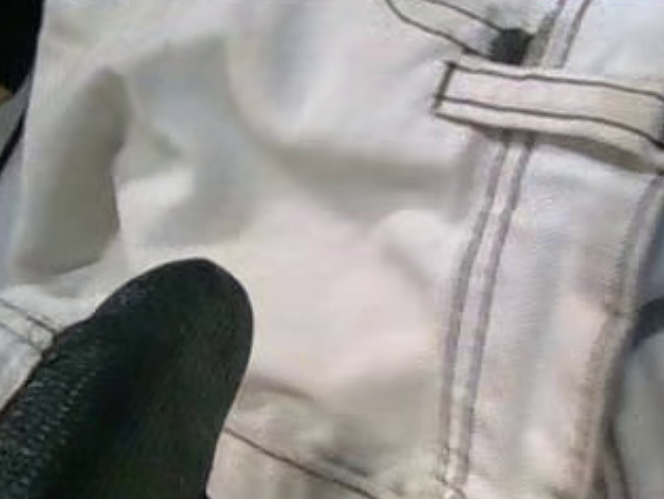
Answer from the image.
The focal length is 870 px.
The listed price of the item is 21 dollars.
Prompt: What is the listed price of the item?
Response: 21 dollars

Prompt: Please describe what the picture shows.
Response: The picture shows a close view of a pale, wrinkled garment with dark seams and a stitched fabric strap, with a dark rounded gripper finger at the lower left.

Prompt: Which of the spot at (491, 306) or the spot at (88, 417) is the shorter distance from the camera?
Response: spot at (88, 417)

Prompt: Determine whether the spot at (236, 347) is positioned farther from the camera than the spot at (533, 374). Answer yes or no.
Response: No

Prompt: Any idea how far the spot at (645, 476) is from the spot at (491, 306)? In inches, please. Leave out the unit.
Response: 1.4

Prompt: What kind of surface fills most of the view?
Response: Most of the view is filled by wrinkled white fabric with dark stitching.

Prompt: Could you figure out which of the spot at (527, 453) and the spot at (228, 302) is farther away?
Response: spot at (527, 453)

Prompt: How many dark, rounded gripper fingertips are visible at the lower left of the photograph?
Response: One

